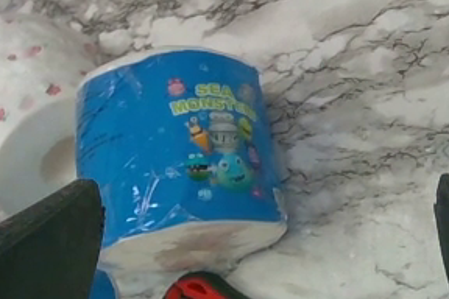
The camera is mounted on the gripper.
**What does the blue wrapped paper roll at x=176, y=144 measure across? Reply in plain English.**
The width across the blue wrapped paper roll at x=176, y=144 works out to 4 inches.

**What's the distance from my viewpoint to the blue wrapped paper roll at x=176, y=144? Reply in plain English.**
From the viewpoint of this photo, the blue wrapped paper roll at x=176, y=144 is 12 inches away.

